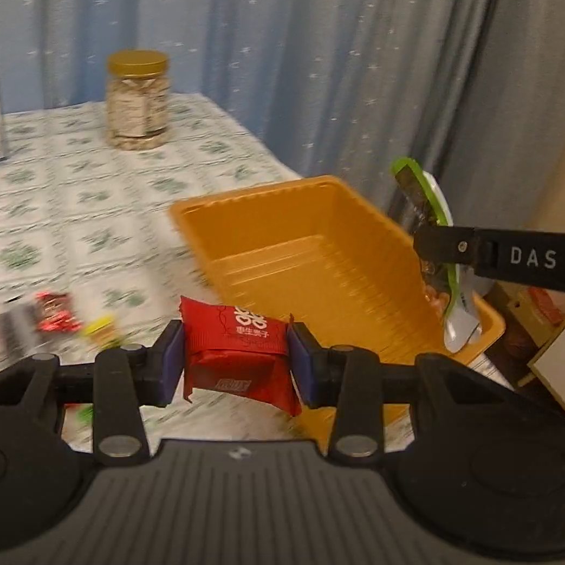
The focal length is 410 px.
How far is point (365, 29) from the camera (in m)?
1.01
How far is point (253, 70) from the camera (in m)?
0.98
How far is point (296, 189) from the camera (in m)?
0.45
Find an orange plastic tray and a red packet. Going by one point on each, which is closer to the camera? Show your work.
Orange plastic tray: pixel (304, 249), depth ~ 46.4 cm
Red packet: pixel (235, 350), depth ~ 13.6 cm
Compare the depths: 13.6 < 46.4
Closer: red packet
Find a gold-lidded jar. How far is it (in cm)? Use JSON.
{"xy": [139, 83], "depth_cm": 55.3}
